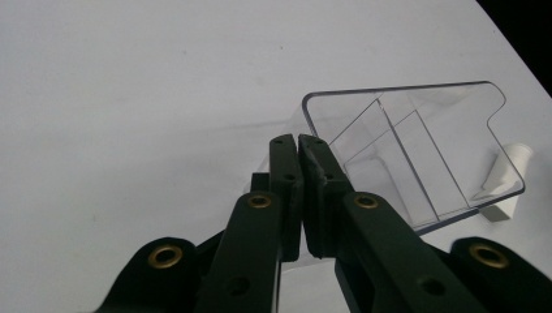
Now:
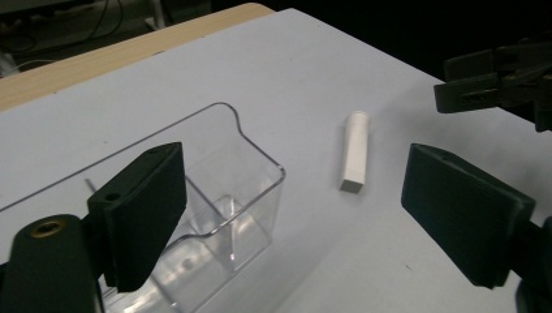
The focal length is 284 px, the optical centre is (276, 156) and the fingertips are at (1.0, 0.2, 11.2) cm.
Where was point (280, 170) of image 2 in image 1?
[522, 183]
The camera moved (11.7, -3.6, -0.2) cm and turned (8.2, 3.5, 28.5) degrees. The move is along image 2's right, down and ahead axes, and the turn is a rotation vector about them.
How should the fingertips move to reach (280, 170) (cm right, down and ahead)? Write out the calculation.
In image 1: (522, 183)
Lens distortion: small
Without the rotation = (522, 183) rotated by (-8.2, -3.5, -28.5) degrees = (486, 109)
Shift in x = 486 - 280 = 206 px
Pixels from centre = 486 - 276 = 210 px
Depth = (focal length × move right - pixels from centre × move ahead) / shift = (284 × 11.7 - 210 × (-0.2)) / 206 = (3322.8 - (-42)) / 206 = 3364.8 / 206 = 16.3 cm
Right of the camera = (x - centre x) × depth / focal length = (280 - 276) × 16.3 / 284 = 0.2 cm
Down from the camera = (y - centre y) × depth / focal length = (170 - 156) × 16.3 / 284 = 0.8 cm
From the fingertips = (right, down, depth) - fingertips = (0.2, 0.8, 16.3) - (1.0, 0.2, 11.2) = (-0.8, 0.6, 5.1) cm
If I closed now, would that point be between the fingertips? no
